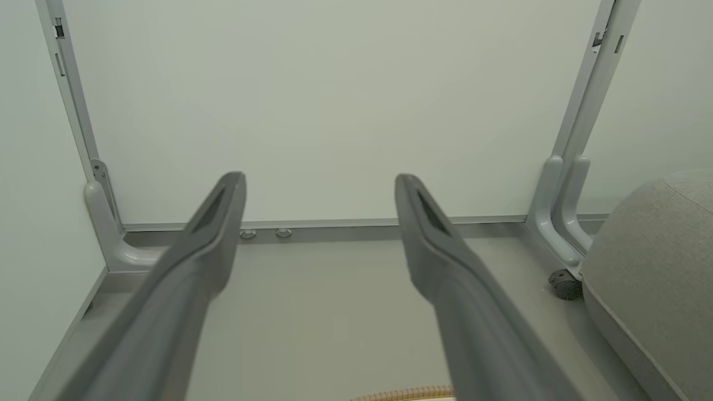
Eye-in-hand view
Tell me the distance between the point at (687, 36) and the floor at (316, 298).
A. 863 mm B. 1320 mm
A

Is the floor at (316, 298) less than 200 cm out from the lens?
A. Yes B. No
A

